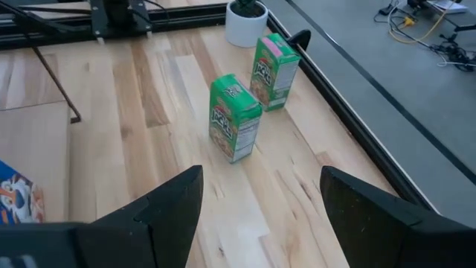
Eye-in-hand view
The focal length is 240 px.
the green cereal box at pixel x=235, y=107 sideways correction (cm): 1.8 left
